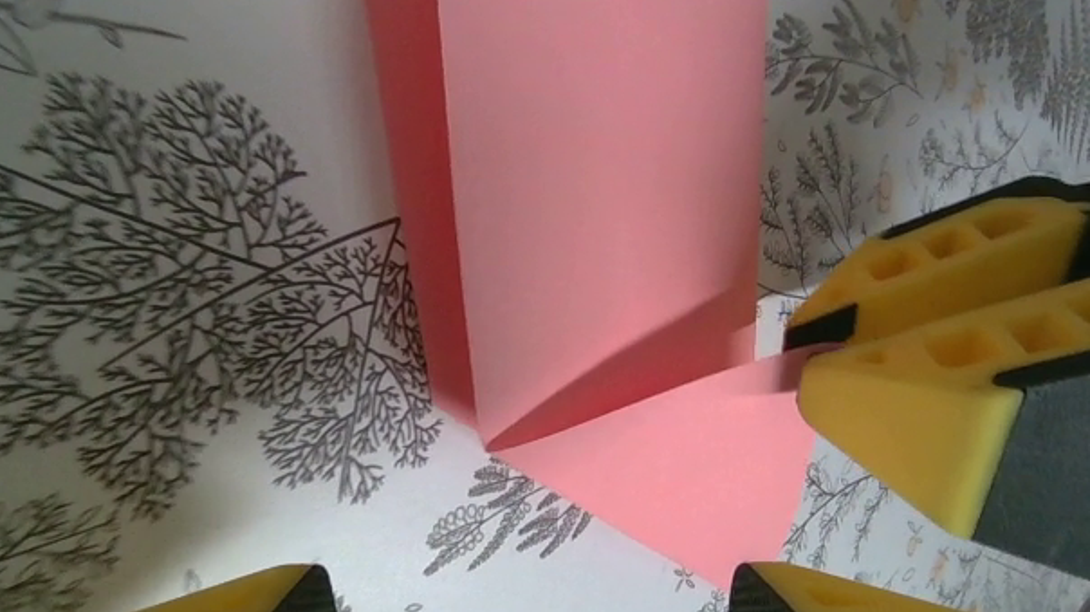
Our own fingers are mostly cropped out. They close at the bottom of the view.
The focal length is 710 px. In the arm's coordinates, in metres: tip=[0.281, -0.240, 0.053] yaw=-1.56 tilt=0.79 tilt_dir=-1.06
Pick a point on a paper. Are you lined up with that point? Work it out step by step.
Paper: pixel (603, 170)
Going straight down, the gripper lands at: (382, 519)
Offset right in the picture ≈ 0.039 m
Offset up in the picture ≈ 0.061 m
Picture right, in the arm's axes = (cos(yaw), sin(yaw)) = (cos(-1.56), sin(-1.56)) = (0.011, -1.000)
Picture up, in the arm's axes = (-sin(yaw), cos(yaw)) = (1.000, 0.011)
Move = offset right · picture right + offset up · picture up = 0.039 · (0.011, -1.000) + 0.061 · (1.000, 0.011) = (0.061, -0.038) m
New position = tip + move = (0.281, -0.240) + (0.061, -0.038) = (0.342, -0.278) m
Length of the move = √(0.061² + (-0.038)²) = 0.072 m
Lined up (within 0.02 m)? 0.072 ≥ 0.02, so no
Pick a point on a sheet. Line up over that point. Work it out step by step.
Sheet: pixel (181, 387)
Going straight down, the gripper lands at: (382, 519)
Offset right in the picture ≈ -0.032 m
Offset up in the picture ≈ 0.028 m
Picture right, in the arm's axes = (cos(yaw), sin(yaw)) = (cos(-1.56), sin(-1.56)) = (0.011, -1.000)
Picture up, in the arm's axes = (-sin(yaw), cos(yaw)) = (1.000, 0.011)
Move = offset right · picture right + offset up · picture up = -0.032 · (0.011, -1.000) + 0.028 · (1.000, 0.011) = (0.028, 0.032) m
New position = tip + move = (0.281, -0.240) + (0.028, 0.032) = (0.309, -0.208) m
Length of the move = √(0.028² + 0.032²) = 0.043 m
Already lined up (within 0.02 m)? 0.043 ≥ 0.02, so no
